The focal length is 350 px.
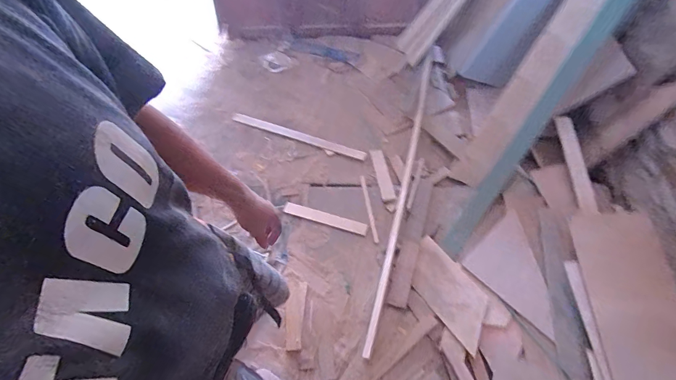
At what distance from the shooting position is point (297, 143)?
1.712m

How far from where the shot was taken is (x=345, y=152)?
1.681 metres

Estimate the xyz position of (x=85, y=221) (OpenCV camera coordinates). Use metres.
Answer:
(-0.155, 0.020, 0.214)

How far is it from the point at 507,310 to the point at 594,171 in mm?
738

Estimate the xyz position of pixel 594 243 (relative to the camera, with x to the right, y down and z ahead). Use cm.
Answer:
(91.4, 19.2, 123.7)

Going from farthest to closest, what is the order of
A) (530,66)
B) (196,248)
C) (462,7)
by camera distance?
(462,7)
(530,66)
(196,248)

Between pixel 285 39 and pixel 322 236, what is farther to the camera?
pixel 285 39

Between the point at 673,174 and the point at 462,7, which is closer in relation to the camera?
the point at 673,174

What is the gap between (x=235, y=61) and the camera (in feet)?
6.639

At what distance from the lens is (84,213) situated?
21.2 centimetres

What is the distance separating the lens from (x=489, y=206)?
57.28 inches

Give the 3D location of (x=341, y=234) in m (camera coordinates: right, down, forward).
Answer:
(0.014, 0.187, 1.473)

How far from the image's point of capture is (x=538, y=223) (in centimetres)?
134.4

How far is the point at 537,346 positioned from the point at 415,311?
0.410 meters

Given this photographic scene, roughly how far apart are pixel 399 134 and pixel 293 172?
553mm

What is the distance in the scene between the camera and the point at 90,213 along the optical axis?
0.216 metres

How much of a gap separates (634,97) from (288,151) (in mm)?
1423

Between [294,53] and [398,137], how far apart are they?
0.830m

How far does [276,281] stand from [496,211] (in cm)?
99.4

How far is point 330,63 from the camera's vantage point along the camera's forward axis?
1.972 m

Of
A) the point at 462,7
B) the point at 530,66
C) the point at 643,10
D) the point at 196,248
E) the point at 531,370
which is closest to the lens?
the point at 196,248

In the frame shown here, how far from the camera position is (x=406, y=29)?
6.703ft

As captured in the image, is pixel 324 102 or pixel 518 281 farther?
pixel 324 102
